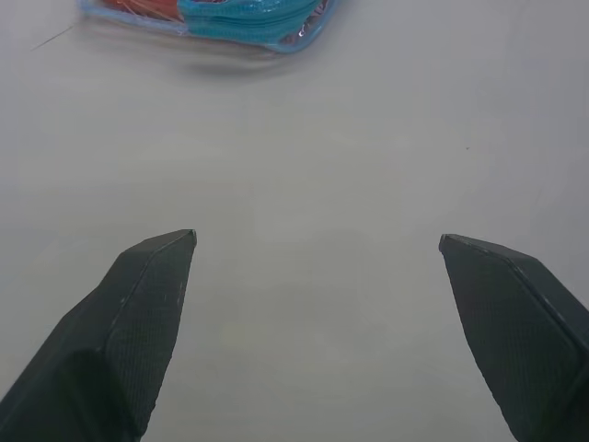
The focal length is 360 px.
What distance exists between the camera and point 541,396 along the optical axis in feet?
0.20

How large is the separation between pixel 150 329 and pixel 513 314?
70 mm

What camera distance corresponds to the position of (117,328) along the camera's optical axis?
5.9 centimetres

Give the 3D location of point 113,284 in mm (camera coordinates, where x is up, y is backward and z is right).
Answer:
(-11, -65, -33)

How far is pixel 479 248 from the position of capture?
83 millimetres

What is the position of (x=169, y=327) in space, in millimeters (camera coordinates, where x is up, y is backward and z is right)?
(-23, -81, -28)

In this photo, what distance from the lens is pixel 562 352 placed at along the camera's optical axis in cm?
5.8

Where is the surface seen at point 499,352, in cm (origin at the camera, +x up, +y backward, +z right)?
(-2.6, -7.3, 4.2)

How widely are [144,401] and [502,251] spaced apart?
7.9 centimetres

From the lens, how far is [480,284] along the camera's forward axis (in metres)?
0.08

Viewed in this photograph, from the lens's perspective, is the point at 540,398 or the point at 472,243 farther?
the point at 472,243

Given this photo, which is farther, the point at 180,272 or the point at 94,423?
the point at 180,272

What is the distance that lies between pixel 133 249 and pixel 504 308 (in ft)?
0.25

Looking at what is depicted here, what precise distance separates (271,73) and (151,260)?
175 mm

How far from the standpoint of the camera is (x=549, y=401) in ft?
0.20

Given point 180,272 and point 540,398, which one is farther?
point 180,272

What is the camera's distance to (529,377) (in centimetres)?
6.5

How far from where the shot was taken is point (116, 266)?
71 millimetres

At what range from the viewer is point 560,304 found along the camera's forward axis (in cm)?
6.2

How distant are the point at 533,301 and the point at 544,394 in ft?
0.05
